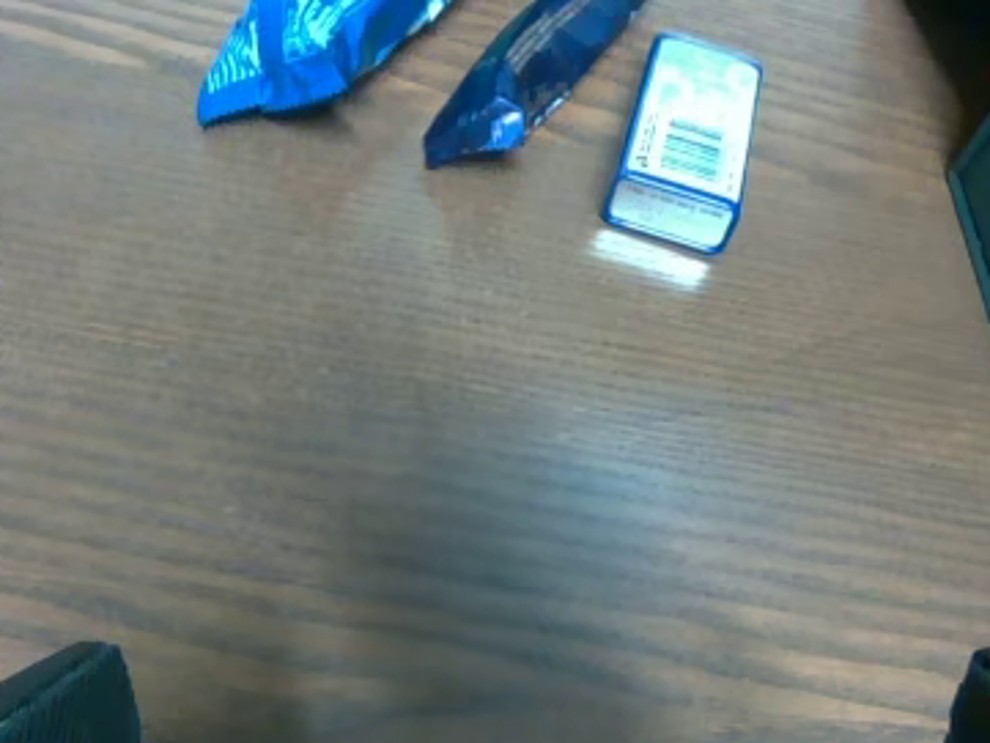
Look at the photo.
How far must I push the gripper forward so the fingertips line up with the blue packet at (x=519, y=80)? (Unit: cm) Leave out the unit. 21.0
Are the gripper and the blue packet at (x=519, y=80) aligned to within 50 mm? yes
